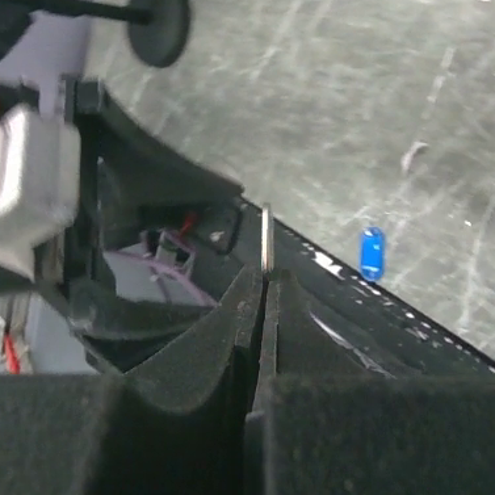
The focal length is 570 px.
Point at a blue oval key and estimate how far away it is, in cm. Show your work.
Location: (370, 259)
Edges: (371, 227), (371, 280)
Size in the image = 280 - 227 = 53 px
Physical size: about 4.8 cm
Depth = focal length * physical size / size in the image = 570 * 4.8 / 53 = 51.6 cm
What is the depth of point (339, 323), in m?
0.549
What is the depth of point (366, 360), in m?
0.530
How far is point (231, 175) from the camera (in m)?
0.626
